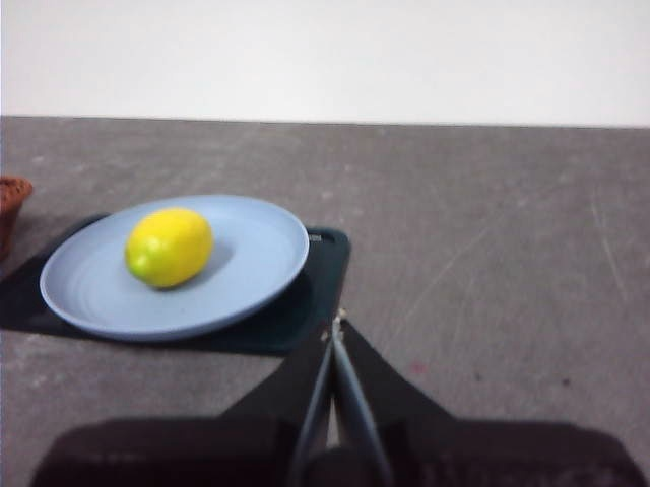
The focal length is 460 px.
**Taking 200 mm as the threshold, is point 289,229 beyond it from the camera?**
yes

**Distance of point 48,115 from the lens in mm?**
808 mm

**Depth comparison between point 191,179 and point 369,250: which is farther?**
point 191,179

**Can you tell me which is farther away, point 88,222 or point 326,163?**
point 326,163

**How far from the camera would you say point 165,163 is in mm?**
604 mm

